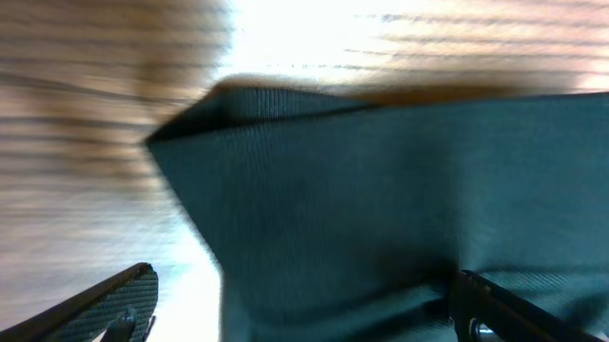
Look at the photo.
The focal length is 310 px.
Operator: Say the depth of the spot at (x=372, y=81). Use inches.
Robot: about 4.5 inches
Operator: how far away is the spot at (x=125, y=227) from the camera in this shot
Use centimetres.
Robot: about 11.2 centimetres
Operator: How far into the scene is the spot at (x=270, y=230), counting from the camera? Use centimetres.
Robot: about 12.6 centimetres
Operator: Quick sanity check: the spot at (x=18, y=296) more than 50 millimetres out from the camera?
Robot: yes
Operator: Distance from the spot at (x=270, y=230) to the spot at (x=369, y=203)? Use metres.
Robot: about 0.042 metres
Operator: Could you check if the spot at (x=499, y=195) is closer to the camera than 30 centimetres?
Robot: yes
